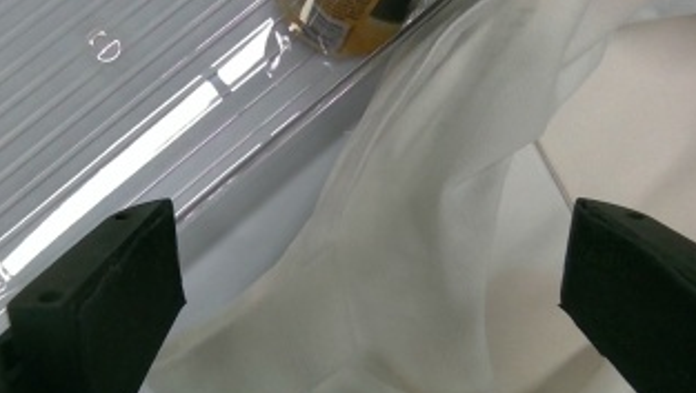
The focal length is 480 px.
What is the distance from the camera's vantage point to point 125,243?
0.078 m

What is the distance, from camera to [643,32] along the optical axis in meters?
0.250

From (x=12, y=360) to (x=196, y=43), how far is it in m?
0.169

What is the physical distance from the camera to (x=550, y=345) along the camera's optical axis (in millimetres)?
247

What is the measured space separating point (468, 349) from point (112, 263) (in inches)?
5.18

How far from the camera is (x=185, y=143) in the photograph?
0.208 m

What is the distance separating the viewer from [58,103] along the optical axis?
196mm

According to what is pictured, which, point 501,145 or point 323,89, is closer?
point 501,145

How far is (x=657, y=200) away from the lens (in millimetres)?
255

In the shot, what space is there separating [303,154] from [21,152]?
119 mm

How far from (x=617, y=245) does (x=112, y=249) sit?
0.084m

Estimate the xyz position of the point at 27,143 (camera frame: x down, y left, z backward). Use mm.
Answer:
(-22, 134, -194)

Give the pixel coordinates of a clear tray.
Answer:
(54, 94)

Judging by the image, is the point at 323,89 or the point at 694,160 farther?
the point at 694,160

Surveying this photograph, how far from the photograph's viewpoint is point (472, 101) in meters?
0.160

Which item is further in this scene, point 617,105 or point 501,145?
point 617,105

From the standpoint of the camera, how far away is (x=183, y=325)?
0.705 ft

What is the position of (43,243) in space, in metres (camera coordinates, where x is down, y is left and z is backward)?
(0.020, 0.130, -0.199)
